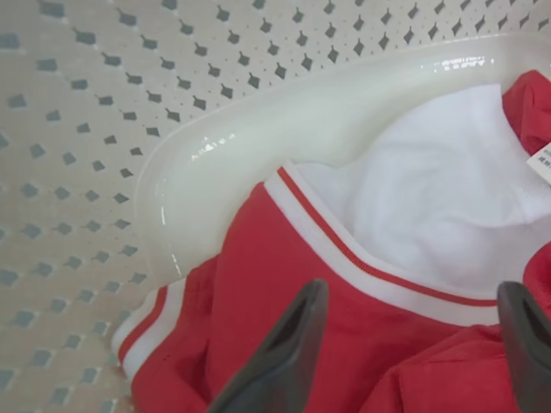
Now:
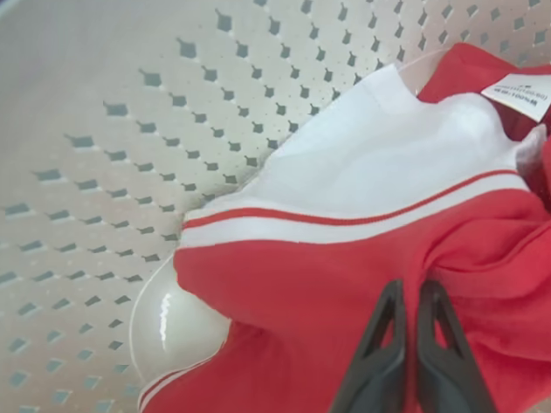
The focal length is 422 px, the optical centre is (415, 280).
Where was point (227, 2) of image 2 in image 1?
out of view
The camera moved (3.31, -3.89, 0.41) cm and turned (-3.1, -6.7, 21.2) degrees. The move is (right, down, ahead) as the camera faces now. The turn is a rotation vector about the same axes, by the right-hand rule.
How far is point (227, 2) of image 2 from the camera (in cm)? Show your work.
Same point in image 1: out of view, so can't triangulate
Estimated depth ≈ 11.2 cm
